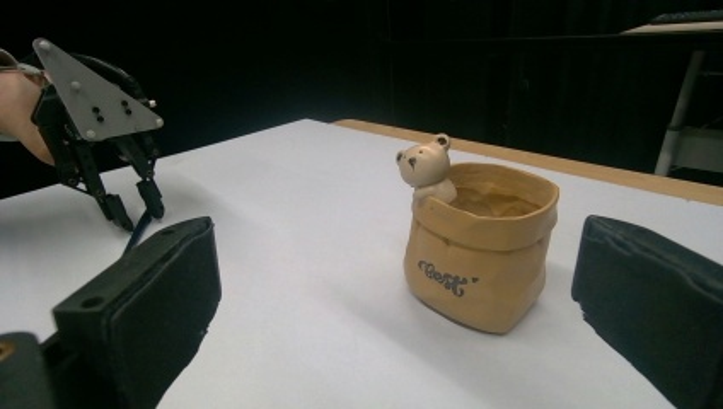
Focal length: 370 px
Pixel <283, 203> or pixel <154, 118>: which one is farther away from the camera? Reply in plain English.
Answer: Pixel <283, 203>, I'd say.
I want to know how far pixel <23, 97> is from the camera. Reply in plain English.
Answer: Maybe 0.323 m.
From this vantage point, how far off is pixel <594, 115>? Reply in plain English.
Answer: Roughly 1.650 m.
